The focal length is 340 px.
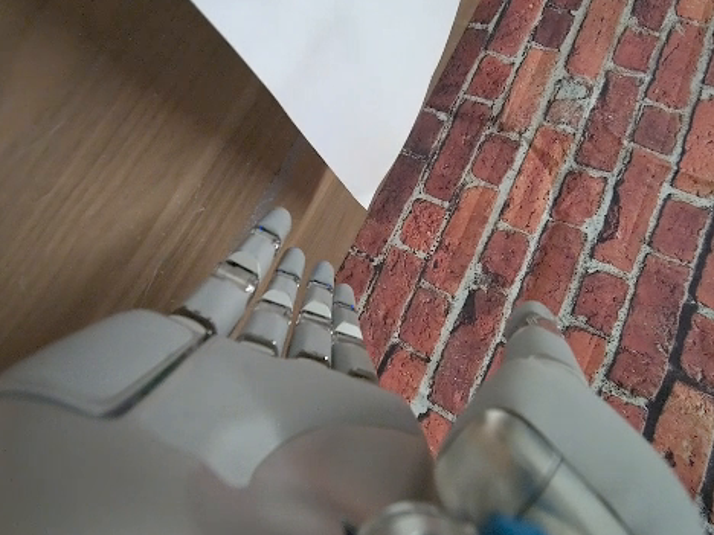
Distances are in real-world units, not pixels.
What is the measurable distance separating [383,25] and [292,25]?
0.093m

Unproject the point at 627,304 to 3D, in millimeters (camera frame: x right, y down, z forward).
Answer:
(384, 48, 480)

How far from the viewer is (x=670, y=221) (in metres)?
0.500

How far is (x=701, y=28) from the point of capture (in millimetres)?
599

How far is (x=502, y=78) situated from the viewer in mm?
617

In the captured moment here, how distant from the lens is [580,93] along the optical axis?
0.582 meters

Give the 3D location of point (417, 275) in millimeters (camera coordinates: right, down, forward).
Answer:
(97, 12, 547)

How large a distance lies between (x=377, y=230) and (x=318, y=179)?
0.209 m

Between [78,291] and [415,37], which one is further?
[415,37]

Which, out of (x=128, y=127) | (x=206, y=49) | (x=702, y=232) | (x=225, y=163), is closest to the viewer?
(x=128, y=127)

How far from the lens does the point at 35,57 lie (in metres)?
0.145

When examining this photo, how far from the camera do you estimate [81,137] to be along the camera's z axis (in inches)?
6.64

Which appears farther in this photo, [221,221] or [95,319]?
[221,221]

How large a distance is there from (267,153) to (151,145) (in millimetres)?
104

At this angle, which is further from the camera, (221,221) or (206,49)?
(221,221)

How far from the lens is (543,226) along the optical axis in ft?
1.765

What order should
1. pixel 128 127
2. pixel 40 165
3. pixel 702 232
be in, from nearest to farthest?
pixel 40 165 → pixel 128 127 → pixel 702 232

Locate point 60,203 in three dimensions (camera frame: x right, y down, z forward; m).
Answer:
(-0.147, -0.029, 0.171)

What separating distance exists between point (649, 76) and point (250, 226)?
700mm

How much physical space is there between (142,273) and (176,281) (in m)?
0.029

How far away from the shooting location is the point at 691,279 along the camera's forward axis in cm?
47.4

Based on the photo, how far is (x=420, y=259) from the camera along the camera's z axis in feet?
1.813

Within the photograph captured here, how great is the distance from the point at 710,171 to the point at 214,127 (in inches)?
26.77
